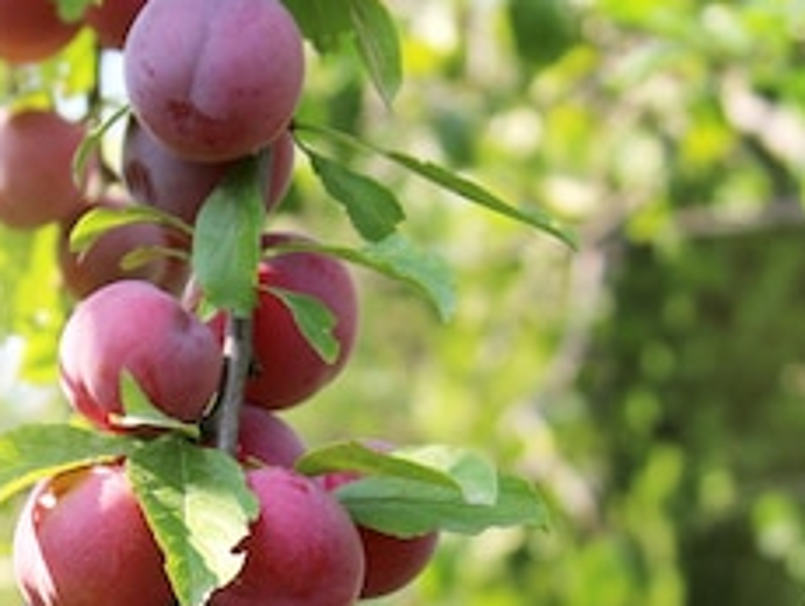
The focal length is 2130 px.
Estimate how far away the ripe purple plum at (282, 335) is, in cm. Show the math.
Edges: (301, 248), (287, 410)
Actual span ≈ 3.8 cm
Apparent span = sqrt((301 - 287)^2 + (410 - 248)^2) = 163 px
Depth = focal length * actual span / apparent span = 2130 * 3.8 / 163 = 49.7 cm
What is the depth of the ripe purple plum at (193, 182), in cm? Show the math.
Edges: (122, 167), (291, 181)
Actual span ≈ 4.1 cm
Apparent span = sqrt((291 - 122)^2 + (181 - 167)^2) = 170 px
Depth = focal length * actual span / apparent span = 2130 * 4.1 / 170 = 51.4 cm
